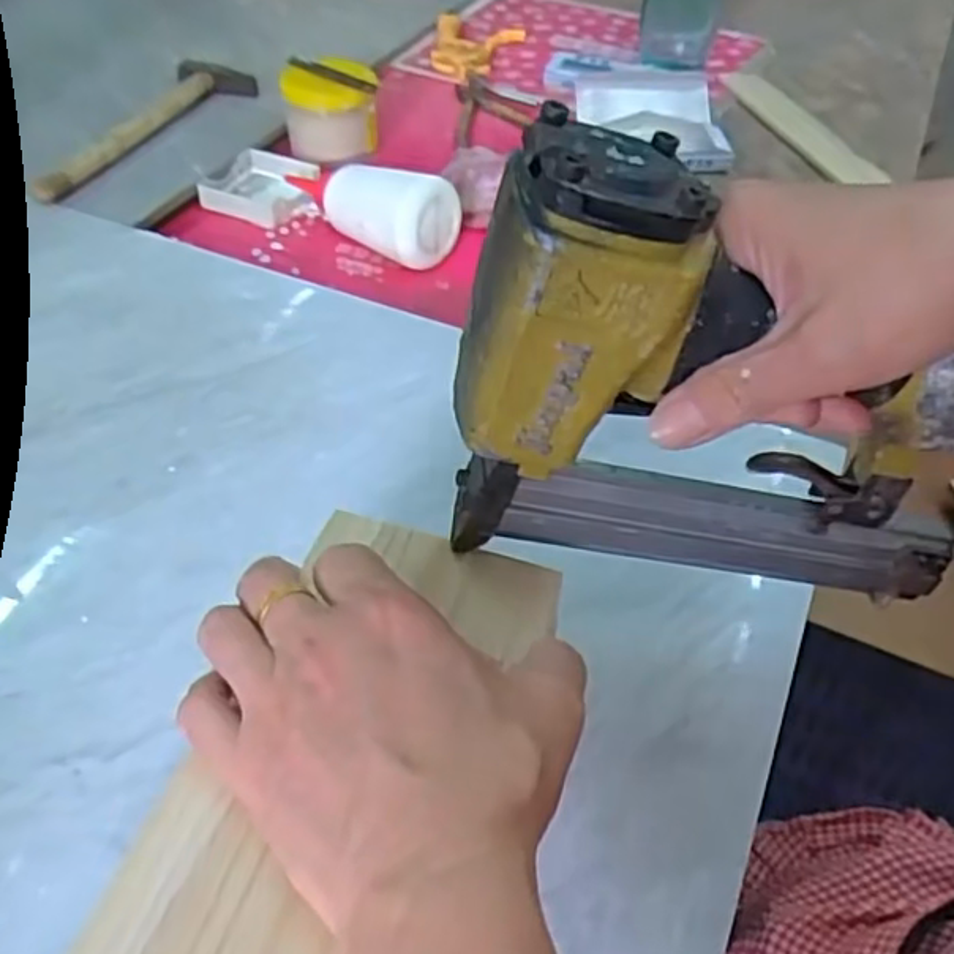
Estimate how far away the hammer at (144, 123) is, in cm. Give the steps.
Edge pixels: (31, 193), (252, 75)
True size across the view ≈ 20.6 cm
Size in the image = √((252 − 31)² + (193 − 75)²) = 251 px
Focal length ≈ 910 px
Depth = focal length × true size / size in the image = 910 × 20.6 / 251 = 74.7 cm
